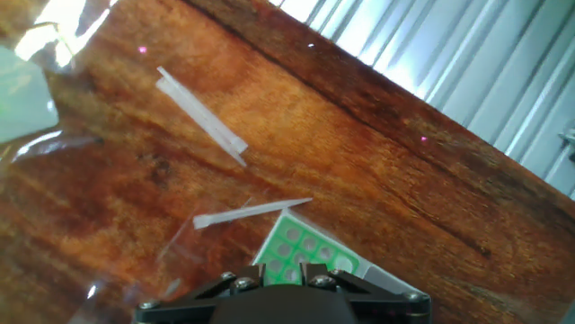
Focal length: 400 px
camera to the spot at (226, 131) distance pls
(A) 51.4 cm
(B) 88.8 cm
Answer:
(A)
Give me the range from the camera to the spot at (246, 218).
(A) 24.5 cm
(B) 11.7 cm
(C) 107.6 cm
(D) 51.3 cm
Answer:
(D)
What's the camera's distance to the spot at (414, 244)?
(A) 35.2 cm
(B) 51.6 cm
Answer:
(B)
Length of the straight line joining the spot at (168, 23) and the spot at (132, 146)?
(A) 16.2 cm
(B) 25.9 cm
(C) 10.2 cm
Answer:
(A)
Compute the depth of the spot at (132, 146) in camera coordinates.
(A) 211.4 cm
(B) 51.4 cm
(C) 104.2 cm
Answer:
(B)
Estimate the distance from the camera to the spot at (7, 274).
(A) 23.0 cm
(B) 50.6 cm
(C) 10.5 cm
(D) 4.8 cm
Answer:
(B)
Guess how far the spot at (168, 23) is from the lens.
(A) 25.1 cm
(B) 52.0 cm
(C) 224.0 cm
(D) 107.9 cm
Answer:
(B)
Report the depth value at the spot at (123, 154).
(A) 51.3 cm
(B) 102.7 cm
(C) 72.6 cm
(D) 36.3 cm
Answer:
(A)
